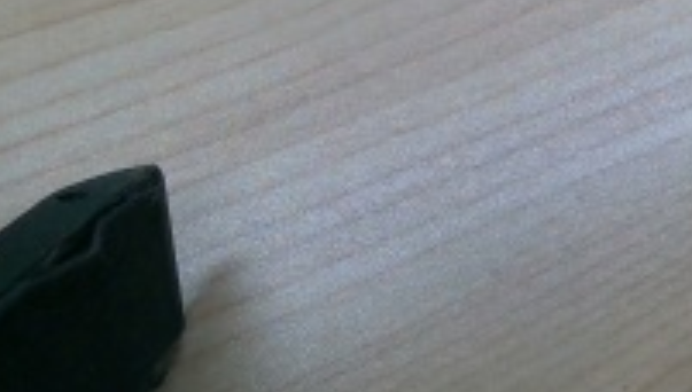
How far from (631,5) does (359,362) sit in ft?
0.228

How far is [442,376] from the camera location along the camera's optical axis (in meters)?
0.096

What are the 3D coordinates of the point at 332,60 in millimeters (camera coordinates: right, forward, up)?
(-2, 117, 21)

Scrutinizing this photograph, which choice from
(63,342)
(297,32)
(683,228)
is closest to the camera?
(63,342)

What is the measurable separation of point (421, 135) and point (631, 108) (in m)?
0.032

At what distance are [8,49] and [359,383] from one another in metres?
0.077

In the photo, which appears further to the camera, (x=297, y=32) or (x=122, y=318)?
(x=297, y=32)

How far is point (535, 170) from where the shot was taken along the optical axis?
105mm

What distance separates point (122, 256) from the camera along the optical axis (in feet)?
0.261

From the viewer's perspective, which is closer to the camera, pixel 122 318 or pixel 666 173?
pixel 122 318

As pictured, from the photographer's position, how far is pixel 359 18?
0.119m

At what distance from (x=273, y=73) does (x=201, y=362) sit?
4.4 centimetres

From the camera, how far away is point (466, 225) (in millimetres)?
103

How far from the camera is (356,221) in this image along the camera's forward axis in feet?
0.347

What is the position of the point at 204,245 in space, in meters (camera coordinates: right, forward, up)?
(-0.019, 0.108, -0.007)

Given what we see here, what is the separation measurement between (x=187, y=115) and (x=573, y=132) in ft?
0.189

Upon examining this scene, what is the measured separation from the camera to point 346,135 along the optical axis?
0.365ft

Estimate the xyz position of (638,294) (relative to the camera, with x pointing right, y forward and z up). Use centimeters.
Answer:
(3.9, 9.6, -1.3)

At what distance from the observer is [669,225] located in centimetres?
9.9

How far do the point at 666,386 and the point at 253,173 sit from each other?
0.208ft

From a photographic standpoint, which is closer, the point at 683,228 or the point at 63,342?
the point at 63,342

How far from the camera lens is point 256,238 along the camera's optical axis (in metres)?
0.107

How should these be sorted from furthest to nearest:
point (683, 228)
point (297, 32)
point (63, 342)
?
point (297, 32)
point (683, 228)
point (63, 342)
